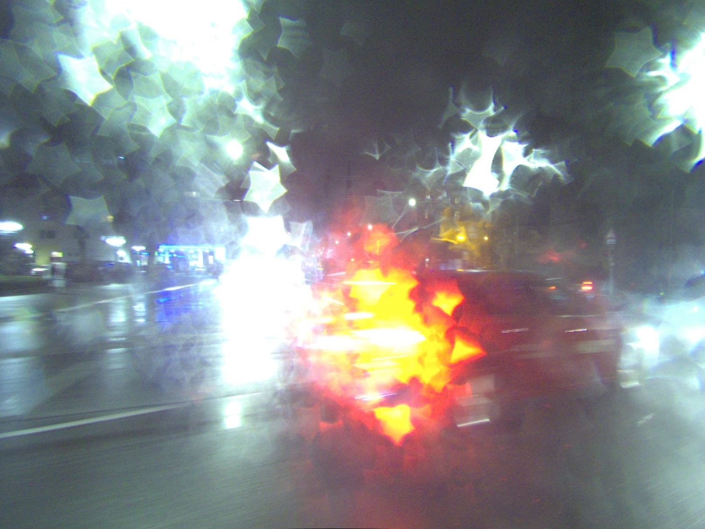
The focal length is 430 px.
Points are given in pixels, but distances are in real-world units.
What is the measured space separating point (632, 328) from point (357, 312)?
3.96 metres

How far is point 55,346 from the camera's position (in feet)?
27.0

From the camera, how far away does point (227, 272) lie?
35485 millimetres

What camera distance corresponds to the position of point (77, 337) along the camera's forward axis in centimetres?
937

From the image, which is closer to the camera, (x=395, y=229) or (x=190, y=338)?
(x=395, y=229)

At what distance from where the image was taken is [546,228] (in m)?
53.7

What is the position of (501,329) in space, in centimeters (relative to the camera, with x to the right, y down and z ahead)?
(142, 60, 418)

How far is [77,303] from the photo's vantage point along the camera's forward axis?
58.1 feet

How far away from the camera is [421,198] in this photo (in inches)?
1168

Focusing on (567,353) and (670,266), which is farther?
(670,266)

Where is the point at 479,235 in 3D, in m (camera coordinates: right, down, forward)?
(8.61, -1.88, 29.64)

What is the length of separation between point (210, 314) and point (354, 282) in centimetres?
1024

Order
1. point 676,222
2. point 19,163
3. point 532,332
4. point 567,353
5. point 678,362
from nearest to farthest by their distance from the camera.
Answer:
point 532,332
point 567,353
point 678,362
point 676,222
point 19,163

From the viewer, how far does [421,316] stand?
12.4 ft

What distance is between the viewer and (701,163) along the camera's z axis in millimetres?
47081

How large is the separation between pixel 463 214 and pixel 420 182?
3600 mm

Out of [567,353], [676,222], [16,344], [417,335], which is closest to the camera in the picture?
[417,335]

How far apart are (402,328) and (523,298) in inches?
65.3

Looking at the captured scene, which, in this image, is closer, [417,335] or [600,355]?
[417,335]

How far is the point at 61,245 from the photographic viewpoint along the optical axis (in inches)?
2565

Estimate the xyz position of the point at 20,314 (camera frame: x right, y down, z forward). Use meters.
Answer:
(-10.85, 1.57, 13.84)

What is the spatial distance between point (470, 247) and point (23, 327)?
991 inches

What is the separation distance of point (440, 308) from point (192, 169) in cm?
5503
